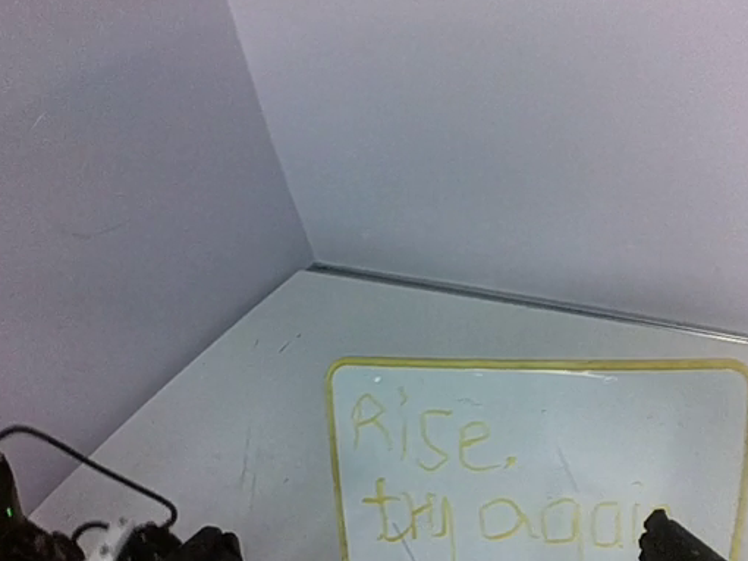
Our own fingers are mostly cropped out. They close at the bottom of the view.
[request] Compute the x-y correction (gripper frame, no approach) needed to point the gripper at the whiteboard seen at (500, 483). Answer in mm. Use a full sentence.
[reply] To center the whiteboard seen at (500, 483) on the tool axis, the gripper moves 41 mm to the right and 161 mm down.
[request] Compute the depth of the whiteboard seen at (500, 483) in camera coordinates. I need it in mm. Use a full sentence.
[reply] The whiteboard seen at (500, 483) has a depth from the camera of 321 mm.
